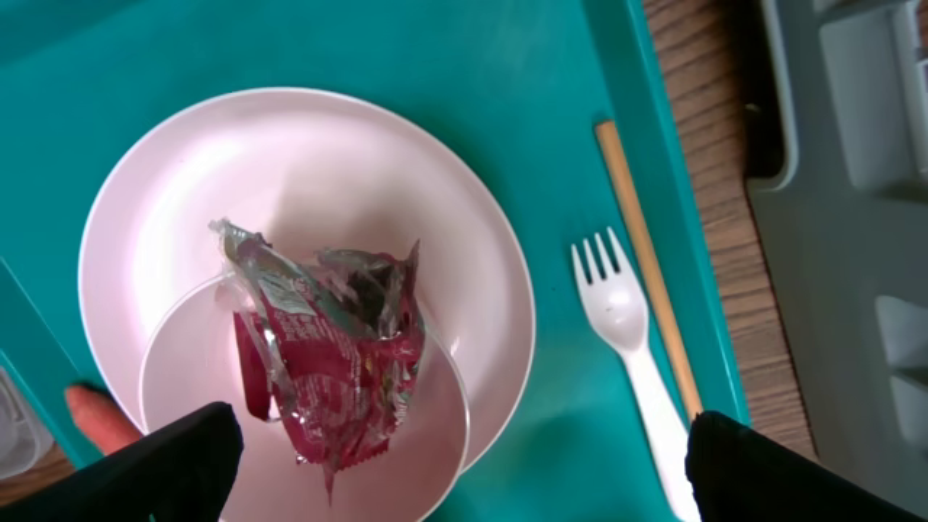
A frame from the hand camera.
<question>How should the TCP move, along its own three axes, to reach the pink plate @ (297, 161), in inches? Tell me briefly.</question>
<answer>Shift 2.6 in left, 1.0 in up and 4.5 in forward.</answer>
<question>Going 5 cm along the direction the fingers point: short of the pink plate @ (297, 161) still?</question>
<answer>yes</answer>
